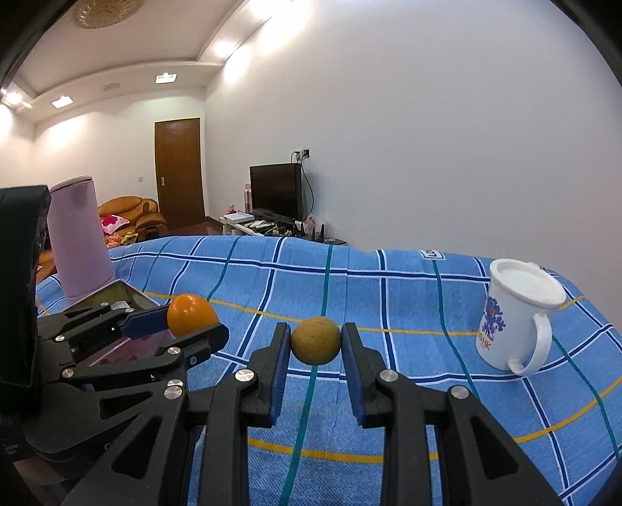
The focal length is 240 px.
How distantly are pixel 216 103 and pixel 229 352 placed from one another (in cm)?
402.2

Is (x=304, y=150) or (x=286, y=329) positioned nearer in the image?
(x=286, y=329)

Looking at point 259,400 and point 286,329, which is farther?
point 286,329

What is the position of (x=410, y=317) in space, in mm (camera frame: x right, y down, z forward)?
(120, 61, 277)

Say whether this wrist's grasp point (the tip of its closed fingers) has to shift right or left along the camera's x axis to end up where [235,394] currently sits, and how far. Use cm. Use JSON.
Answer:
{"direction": "left", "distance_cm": 2.7}

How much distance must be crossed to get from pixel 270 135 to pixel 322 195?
0.922 meters

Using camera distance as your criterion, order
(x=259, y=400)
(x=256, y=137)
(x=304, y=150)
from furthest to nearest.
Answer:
(x=256, y=137), (x=304, y=150), (x=259, y=400)

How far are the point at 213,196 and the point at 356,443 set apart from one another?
408.3cm

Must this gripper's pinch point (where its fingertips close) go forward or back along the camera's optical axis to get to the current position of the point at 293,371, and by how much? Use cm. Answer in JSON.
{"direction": "forward", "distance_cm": 8.0}

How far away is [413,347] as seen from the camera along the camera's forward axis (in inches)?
9.11

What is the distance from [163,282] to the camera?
13.14 inches

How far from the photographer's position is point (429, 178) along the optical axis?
3.458 ft

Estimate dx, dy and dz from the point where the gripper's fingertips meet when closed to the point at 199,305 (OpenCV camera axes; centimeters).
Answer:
(-7.8, -1.1, 1.7)

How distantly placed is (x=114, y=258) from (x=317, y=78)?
1.758 meters

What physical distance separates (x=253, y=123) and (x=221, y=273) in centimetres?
246.9

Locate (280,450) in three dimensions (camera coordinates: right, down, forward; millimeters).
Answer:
(-24, 130, 134)

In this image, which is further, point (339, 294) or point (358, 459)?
point (339, 294)

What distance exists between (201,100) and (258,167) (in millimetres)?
2999

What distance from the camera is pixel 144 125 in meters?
2.780

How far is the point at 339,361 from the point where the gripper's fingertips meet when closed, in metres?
0.108

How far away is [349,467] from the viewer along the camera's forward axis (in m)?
0.120

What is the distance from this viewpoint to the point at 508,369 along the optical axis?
0.174m

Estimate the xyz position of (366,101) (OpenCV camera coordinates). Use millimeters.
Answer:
(316, -1012, 1172)

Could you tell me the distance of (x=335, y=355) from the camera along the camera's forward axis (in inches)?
4.47

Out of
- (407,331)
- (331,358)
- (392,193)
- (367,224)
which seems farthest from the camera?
(367,224)

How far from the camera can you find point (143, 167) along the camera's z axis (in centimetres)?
305.5

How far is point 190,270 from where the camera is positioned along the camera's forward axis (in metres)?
0.346
